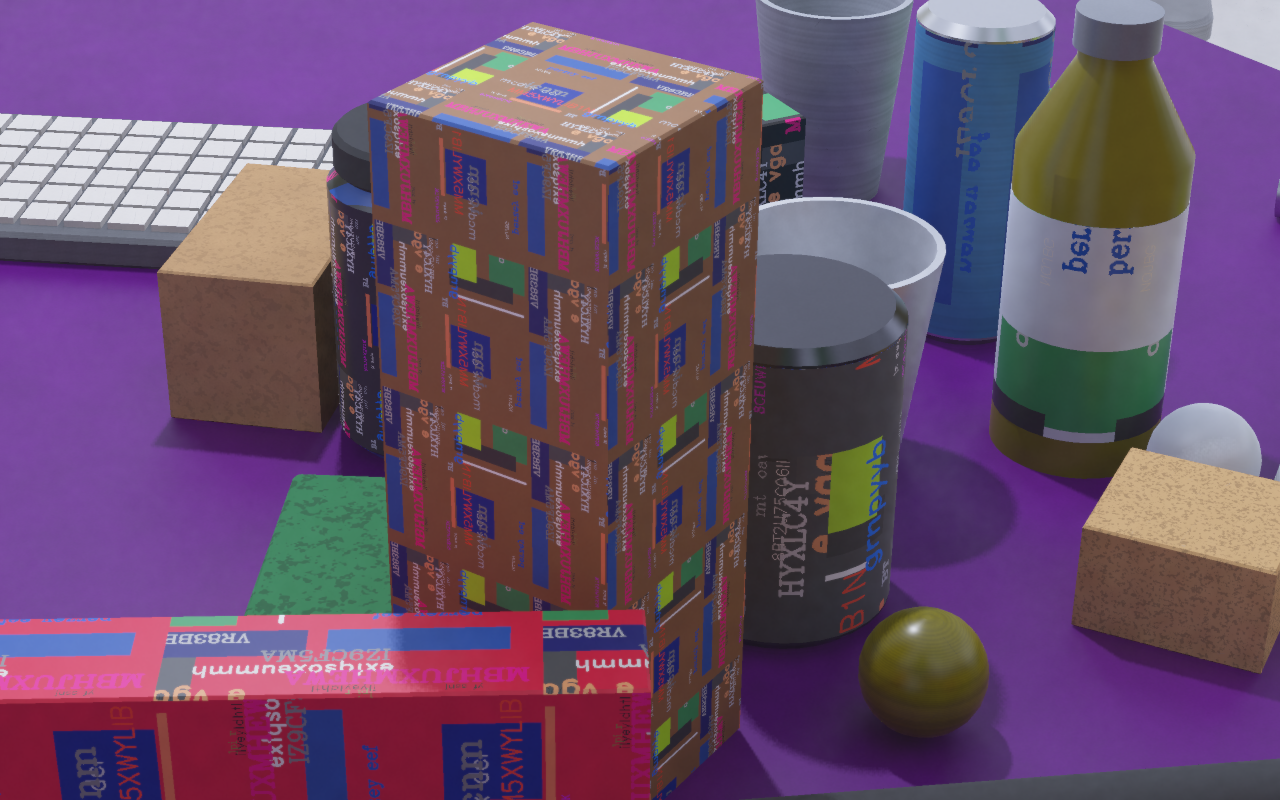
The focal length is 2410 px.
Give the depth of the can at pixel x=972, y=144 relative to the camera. 92.1 cm
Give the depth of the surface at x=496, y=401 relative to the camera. 64.0 cm
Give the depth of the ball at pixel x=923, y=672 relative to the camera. 71.6 cm
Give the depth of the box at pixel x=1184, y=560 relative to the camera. 76.3 cm
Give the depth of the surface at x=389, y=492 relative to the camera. 67.9 cm
